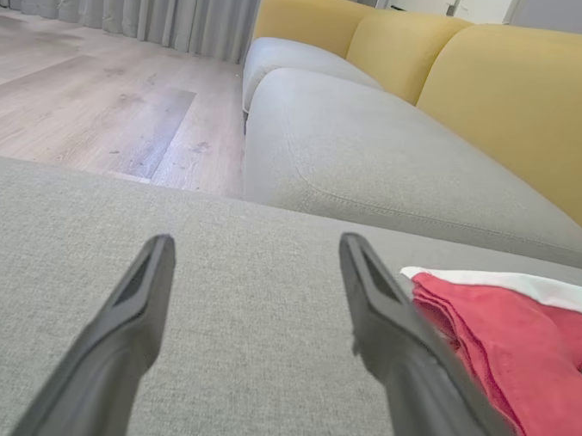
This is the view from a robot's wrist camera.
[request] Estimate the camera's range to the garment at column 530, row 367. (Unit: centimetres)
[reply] about 22.2 cm
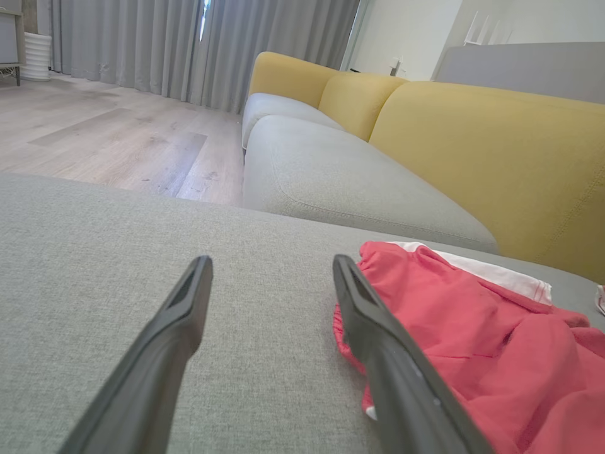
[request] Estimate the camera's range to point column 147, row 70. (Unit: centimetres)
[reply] about 314.5 cm
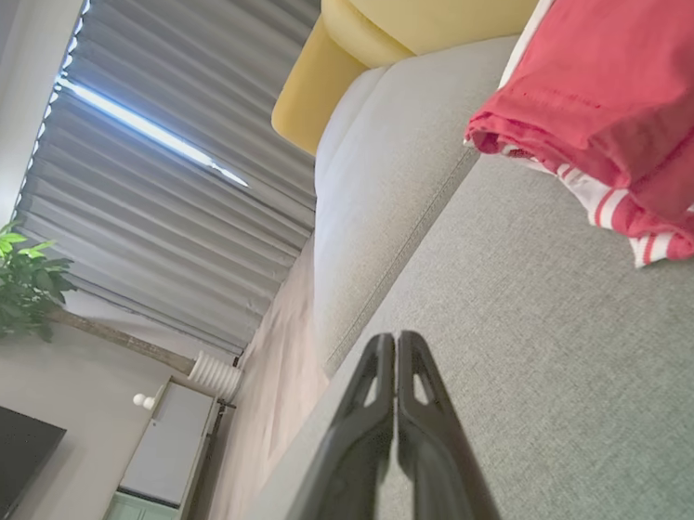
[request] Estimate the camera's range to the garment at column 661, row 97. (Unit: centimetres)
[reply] about 12.8 cm
